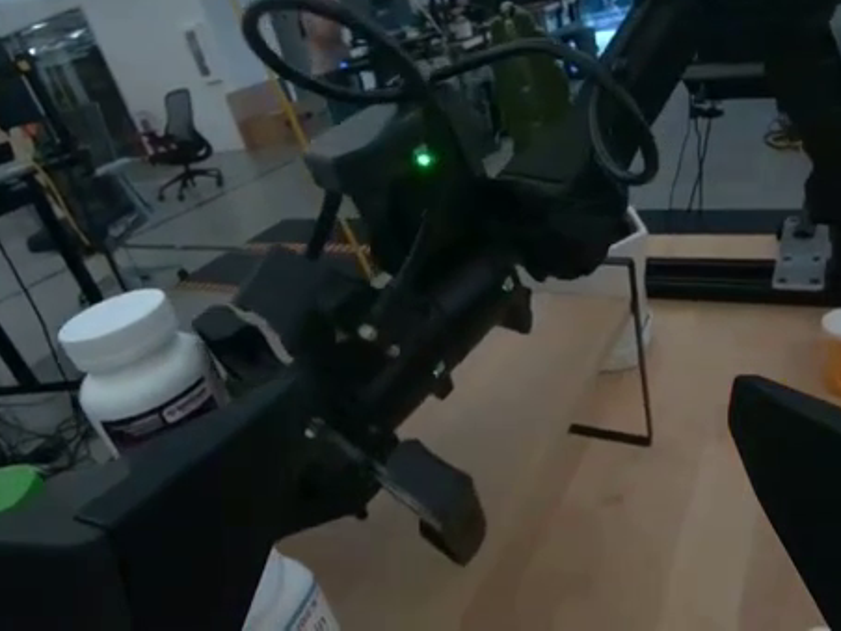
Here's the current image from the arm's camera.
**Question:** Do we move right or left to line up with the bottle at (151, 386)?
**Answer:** left

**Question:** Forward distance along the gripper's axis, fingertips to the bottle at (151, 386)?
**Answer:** 16.1 centimeters

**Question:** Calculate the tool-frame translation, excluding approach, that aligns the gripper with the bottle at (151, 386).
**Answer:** left 16.2 centimeters; down 8.2 centimeters

